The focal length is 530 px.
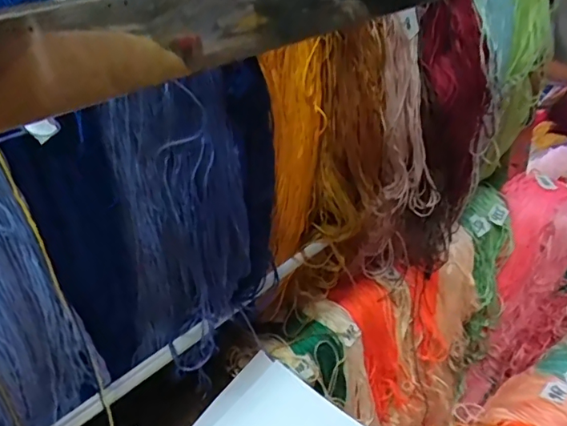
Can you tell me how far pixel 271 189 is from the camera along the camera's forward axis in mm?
332

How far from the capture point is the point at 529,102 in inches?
20.71

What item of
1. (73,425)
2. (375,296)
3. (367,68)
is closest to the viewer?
(73,425)

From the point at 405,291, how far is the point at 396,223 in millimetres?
90

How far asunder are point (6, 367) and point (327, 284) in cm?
24.1

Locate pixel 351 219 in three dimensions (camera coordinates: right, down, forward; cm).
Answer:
(4.7, 0.4, 36.5)

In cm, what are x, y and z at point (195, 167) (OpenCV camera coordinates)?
(-4.7, -2.4, 28.2)

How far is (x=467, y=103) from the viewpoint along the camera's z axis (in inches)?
17.05

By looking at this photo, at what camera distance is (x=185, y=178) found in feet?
0.93

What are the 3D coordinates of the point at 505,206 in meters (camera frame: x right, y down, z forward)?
(0.255, -0.007, 0.603)

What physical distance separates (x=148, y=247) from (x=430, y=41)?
10.33 inches

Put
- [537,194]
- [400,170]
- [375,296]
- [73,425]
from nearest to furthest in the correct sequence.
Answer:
[73,425] → [400,170] → [375,296] → [537,194]

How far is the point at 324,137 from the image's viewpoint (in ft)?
1.15

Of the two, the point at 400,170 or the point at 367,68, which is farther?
the point at 400,170

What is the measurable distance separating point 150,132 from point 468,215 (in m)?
0.42

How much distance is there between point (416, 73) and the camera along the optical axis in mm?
392

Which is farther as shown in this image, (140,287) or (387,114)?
(387,114)

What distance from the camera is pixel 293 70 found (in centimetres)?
31.0

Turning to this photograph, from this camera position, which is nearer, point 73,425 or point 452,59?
point 73,425

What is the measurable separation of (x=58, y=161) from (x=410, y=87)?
0.26 m

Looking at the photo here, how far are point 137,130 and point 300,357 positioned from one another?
23.9 cm

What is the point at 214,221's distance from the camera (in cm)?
29.5

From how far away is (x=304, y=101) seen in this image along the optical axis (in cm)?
32.1
